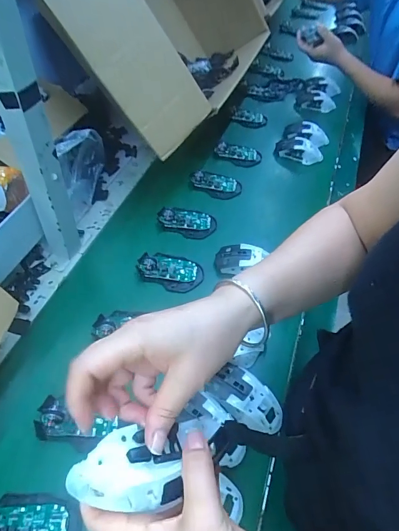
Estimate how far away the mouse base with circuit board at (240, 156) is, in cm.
88.5
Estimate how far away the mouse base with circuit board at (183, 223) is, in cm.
72.6
